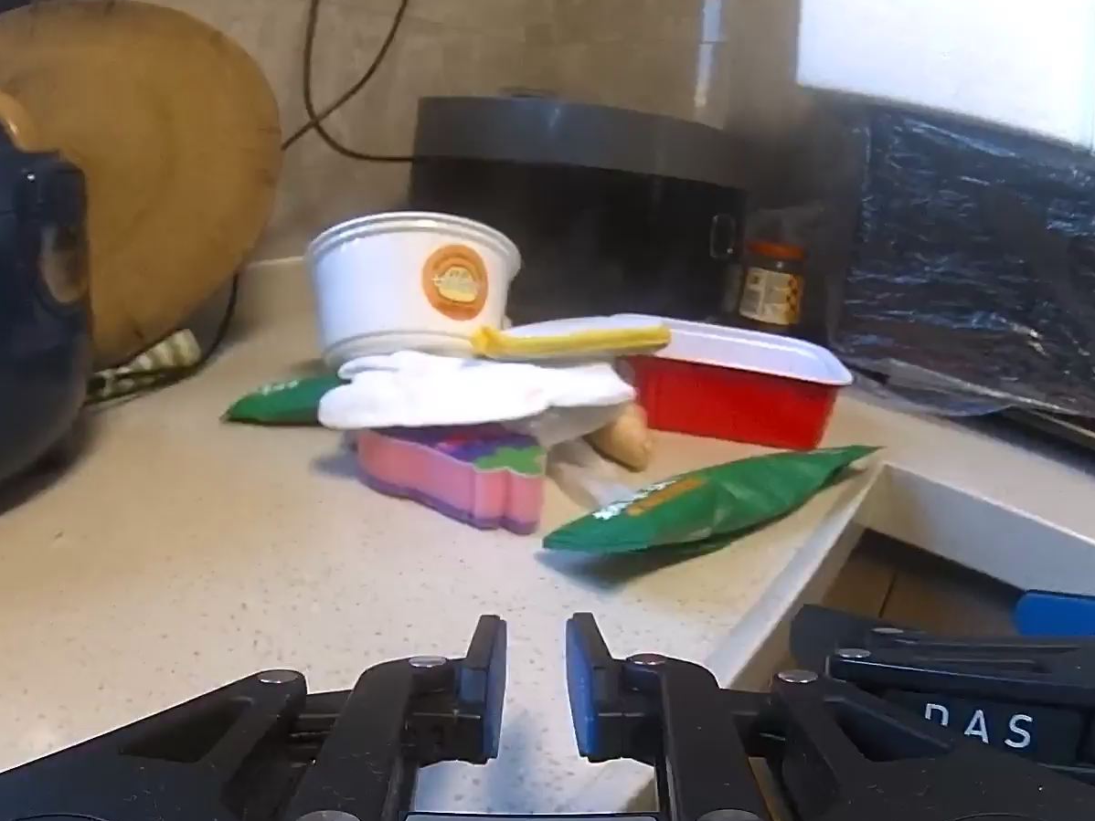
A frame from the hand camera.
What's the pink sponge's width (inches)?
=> 1.7 in
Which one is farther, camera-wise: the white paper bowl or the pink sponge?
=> the white paper bowl
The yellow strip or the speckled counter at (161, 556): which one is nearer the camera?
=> the speckled counter
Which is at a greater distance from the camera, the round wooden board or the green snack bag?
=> the round wooden board
